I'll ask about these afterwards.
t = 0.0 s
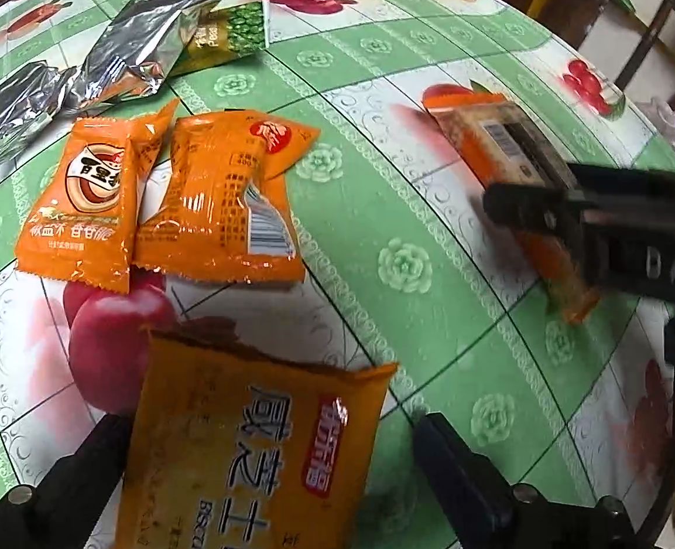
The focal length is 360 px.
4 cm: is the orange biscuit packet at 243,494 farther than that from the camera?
yes
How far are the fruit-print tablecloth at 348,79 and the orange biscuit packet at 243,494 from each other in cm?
19.9 cm
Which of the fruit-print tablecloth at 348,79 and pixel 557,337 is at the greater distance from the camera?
the fruit-print tablecloth at 348,79
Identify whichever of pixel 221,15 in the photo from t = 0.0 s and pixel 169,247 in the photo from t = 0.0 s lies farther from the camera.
pixel 221,15 in the photo from t = 0.0 s
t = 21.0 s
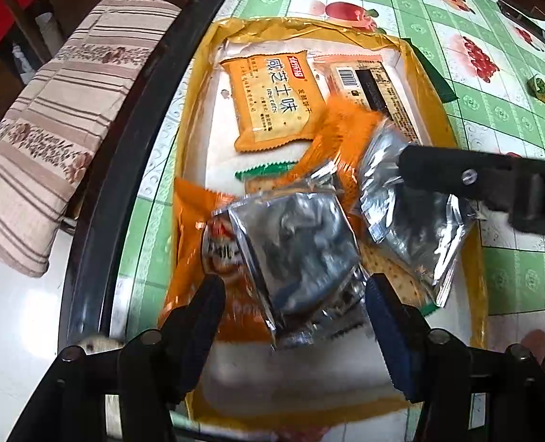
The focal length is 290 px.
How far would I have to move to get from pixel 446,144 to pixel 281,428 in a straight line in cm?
22.2 cm
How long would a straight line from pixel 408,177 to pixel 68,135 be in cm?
57.6 cm
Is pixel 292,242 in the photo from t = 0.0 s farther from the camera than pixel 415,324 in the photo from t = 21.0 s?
yes
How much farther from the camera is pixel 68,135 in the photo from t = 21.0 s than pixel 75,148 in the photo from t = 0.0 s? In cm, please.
32.3 cm
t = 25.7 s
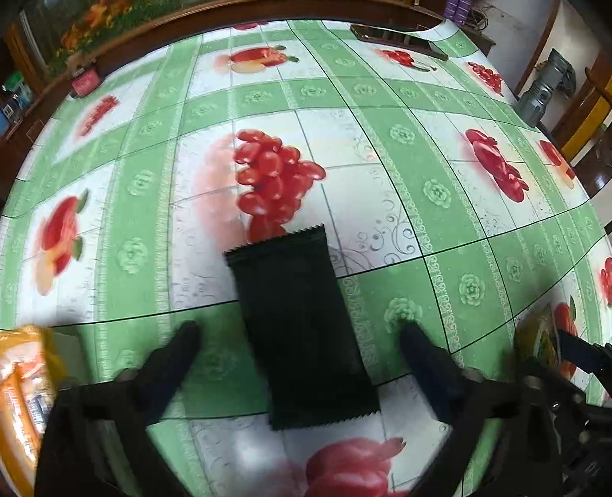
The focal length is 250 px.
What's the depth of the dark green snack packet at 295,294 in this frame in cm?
11.0 cm
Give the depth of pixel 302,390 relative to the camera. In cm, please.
9.5 cm
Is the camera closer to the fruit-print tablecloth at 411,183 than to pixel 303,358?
no
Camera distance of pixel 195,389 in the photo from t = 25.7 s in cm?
9.8 cm
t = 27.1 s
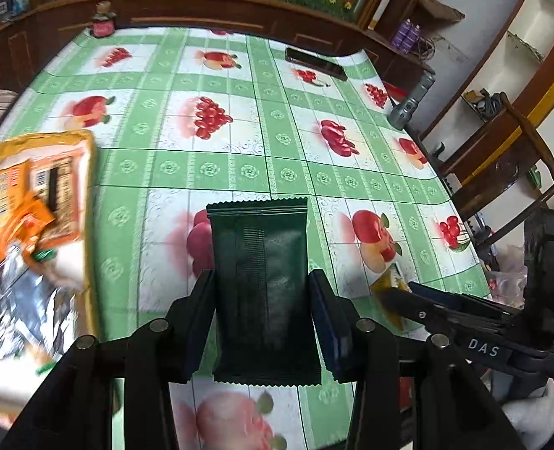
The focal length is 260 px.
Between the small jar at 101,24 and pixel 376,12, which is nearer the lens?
the small jar at 101,24
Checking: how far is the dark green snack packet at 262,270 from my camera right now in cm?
12.0 cm
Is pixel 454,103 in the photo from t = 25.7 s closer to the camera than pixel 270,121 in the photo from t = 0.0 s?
no
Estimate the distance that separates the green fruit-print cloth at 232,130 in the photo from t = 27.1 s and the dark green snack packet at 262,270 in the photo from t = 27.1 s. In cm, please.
27.2 cm
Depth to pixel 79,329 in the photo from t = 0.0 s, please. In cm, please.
10.7 cm
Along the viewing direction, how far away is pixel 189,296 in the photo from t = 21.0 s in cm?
13.7 cm
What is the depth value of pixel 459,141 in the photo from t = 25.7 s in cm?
17.5 cm
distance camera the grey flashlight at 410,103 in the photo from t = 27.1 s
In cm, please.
45.9 cm
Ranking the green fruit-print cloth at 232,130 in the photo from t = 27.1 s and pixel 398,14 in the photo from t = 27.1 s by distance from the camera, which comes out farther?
pixel 398,14 in the photo from t = 27.1 s
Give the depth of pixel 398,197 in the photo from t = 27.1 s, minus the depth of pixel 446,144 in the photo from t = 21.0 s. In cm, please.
19.8 cm
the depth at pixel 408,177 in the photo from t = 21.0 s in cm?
11.3 cm
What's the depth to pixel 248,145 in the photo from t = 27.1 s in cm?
33.6 cm
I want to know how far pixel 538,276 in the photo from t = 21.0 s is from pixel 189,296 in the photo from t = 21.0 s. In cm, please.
29.6 cm
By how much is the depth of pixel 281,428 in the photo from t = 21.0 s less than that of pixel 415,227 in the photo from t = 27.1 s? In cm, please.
25.0 cm
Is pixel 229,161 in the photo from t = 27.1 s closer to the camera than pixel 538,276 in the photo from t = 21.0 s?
no
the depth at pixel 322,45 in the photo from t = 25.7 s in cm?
24.1 cm
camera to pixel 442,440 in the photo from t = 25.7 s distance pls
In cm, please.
8.8 cm
